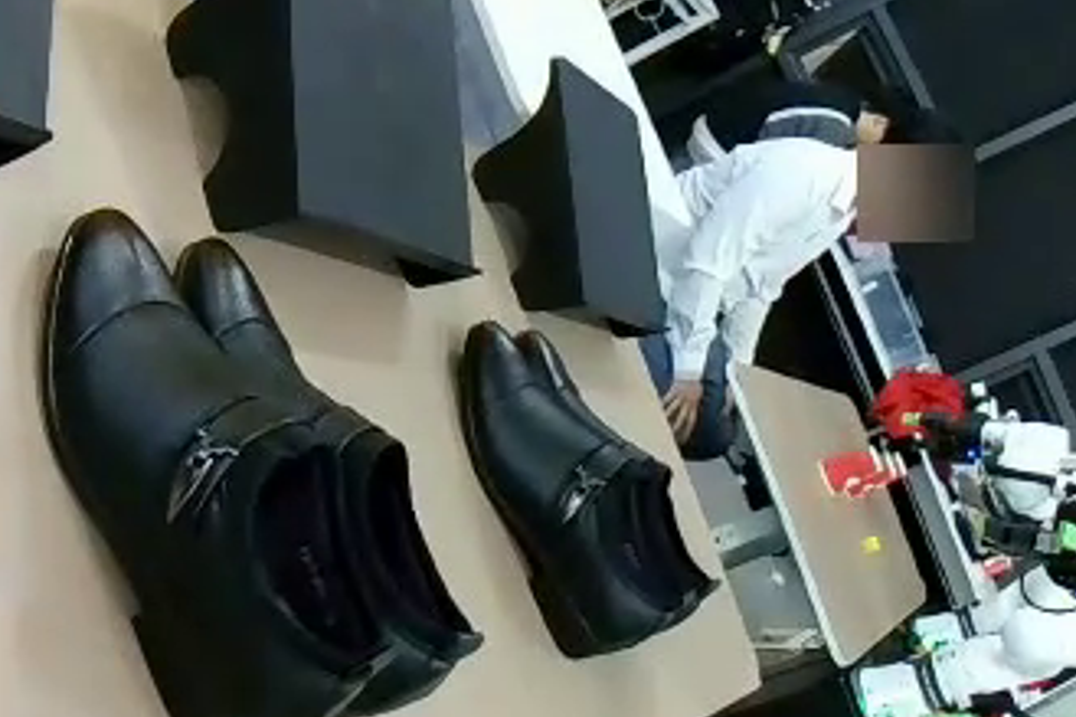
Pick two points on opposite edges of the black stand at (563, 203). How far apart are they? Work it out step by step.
True size ≈ 21.5 cm
Edge pixels: (546, 91), (581, 314)
Size in pixels = √((581 - 546)² + (314 - 91)²) = 226 px
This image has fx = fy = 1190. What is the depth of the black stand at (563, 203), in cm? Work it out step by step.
Depth = focal length · true size / size in pixels = 1190 · 21.5 / 226 = 113.2 cm
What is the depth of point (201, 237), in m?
0.674
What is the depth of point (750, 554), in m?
2.135
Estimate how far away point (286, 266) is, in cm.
74.8
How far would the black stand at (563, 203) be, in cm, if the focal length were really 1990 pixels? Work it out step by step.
Depth = focal length · true size / size in pixels = 1990 · 21.5 / 226 = 189.3 cm
